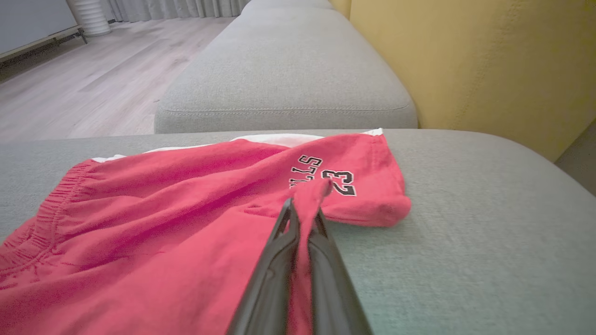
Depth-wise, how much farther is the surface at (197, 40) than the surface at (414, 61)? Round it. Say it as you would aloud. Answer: one hundred fifty-four centimetres
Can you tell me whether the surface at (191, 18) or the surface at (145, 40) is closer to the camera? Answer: the surface at (145, 40)
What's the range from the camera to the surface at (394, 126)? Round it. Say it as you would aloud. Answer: forty-six centimetres
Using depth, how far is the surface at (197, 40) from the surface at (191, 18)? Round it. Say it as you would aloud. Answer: one hundred eighteen centimetres
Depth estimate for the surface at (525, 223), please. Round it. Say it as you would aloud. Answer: twenty centimetres
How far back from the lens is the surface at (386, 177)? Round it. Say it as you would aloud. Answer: twenty-three centimetres
